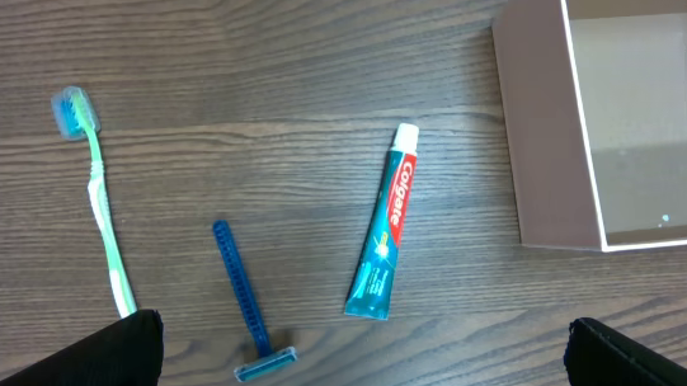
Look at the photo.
Give me the depth of the toothpaste near (386, 230).

0.300 meters.

Check: the point at (272, 380) nearer than 0.5 meters to camera?

Yes.

How far is the point at (259, 137) from where the picture was taken?

0.326 meters.

For this image, determine the depth of the point at (652, 381).

0.066 meters.

What is the depth value of the point at (235, 301)?

0.312 meters.

Find the real distance, not the image one, between the toothpaste near (386, 230) and the point at (523, 287).

0.118 meters.

At what distance from the camera does the point at (587, 264) appear?

0.313 meters.

